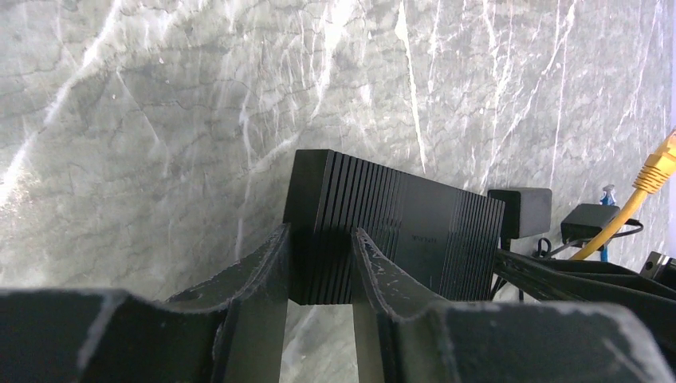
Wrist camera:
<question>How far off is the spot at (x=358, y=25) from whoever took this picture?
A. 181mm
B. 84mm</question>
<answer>A</answer>
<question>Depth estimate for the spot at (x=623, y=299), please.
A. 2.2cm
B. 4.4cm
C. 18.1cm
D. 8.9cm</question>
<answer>C</answer>
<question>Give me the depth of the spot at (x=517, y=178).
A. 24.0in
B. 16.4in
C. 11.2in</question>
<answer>C</answer>
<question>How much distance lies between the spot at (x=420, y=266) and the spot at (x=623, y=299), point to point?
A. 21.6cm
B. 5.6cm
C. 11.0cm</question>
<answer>C</answer>
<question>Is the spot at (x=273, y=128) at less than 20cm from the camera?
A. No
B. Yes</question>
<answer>B</answer>
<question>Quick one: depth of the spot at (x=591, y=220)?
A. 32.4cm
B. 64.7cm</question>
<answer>A</answer>
